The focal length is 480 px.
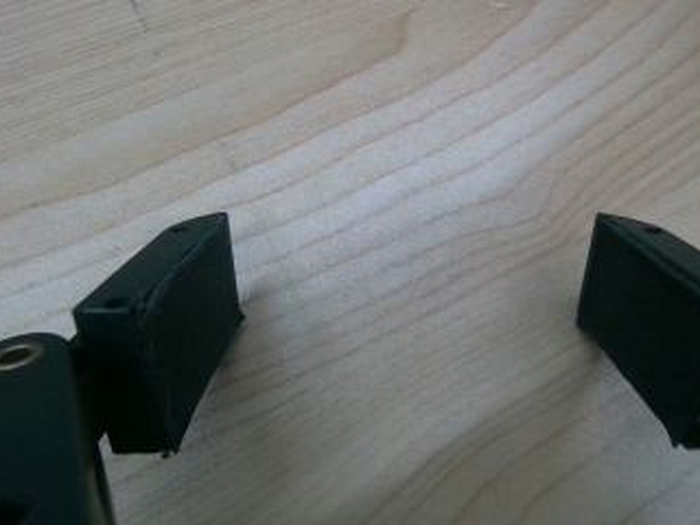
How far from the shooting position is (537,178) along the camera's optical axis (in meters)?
0.121

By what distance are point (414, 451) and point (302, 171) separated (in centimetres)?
7.4

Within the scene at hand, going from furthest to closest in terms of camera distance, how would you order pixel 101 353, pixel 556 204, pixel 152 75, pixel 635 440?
pixel 152 75
pixel 556 204
pixel 635 440
pixel 101 353

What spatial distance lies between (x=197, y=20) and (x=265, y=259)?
0.083 metres

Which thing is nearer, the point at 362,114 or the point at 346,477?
the point at 346,477

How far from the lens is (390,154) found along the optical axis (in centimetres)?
12.6

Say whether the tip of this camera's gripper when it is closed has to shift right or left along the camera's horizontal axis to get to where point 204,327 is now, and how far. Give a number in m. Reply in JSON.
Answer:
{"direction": "left", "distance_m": 0.038}

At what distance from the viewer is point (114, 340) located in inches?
2.66

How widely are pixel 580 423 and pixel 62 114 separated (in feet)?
0.503

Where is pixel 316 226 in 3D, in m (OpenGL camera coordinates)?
(-0.008, 0.009, -0.120)

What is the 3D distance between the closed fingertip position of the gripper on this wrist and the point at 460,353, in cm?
2.8

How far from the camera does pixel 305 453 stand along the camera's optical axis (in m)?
0.100

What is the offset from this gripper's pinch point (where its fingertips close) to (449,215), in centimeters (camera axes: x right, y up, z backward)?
(1.3, 0.7, -1.1)

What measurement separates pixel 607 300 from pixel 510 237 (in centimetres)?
3.1

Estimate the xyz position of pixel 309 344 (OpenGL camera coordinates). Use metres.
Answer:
(-0.009, -0.019, -0.109)

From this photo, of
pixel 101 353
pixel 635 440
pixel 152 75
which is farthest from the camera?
pixel 152 75

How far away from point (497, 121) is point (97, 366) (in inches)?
4.33

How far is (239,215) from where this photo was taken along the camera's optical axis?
122mm

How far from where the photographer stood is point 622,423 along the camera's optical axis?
98mm

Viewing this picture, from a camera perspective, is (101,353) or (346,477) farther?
(346,477)

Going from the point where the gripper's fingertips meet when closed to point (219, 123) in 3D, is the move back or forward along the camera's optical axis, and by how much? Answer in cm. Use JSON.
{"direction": "forward", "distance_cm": 2.6}

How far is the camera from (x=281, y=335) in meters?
0.110

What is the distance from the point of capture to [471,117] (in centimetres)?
12.9

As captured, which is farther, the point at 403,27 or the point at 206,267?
the point at 403,27

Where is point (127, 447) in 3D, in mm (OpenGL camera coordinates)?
(-33, -28, -74)

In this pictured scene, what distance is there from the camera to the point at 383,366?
0.347ft

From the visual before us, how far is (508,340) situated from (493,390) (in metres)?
0.012
